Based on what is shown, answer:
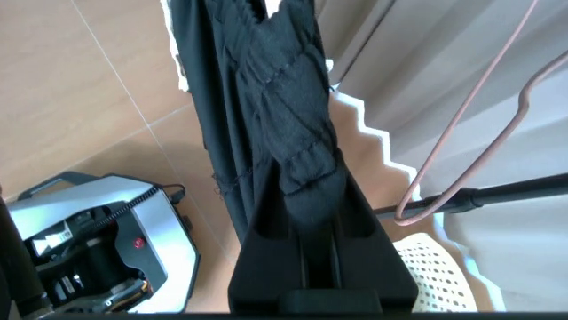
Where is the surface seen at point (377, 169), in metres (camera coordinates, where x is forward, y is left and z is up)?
(1.355, -0.453, -0.034)

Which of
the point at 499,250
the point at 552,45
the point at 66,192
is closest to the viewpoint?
the point at 552,45

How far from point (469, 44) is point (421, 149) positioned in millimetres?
499

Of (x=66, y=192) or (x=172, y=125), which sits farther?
(x=172, y=125)

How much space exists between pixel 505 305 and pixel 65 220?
5.677ft

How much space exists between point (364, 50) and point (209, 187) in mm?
850

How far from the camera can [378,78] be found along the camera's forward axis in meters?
1.18

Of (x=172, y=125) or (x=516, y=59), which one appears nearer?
(x=516, y=59)

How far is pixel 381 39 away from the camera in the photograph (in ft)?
3.47

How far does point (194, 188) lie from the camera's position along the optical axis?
1.17m

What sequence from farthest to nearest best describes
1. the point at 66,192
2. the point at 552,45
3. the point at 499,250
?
the point at 499,250, the point at 66,192, the point at 552,45

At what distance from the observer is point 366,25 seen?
1.06 meters

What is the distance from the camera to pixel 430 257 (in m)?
1.01

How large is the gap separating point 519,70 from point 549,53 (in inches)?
3.02

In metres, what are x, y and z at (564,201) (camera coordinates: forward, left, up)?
(0.797, -0.801, -0.110)

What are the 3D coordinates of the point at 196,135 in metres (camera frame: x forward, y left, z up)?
(1.226, 0.366, 0.113)

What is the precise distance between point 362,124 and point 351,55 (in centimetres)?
34.3

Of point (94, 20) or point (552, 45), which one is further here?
point (94, 20)

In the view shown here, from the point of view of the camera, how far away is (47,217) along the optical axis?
775 mm

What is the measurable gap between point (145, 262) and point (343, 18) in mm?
1150

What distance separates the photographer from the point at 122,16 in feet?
4.27

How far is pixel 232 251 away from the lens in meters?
1.14

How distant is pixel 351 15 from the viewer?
3.724 feet
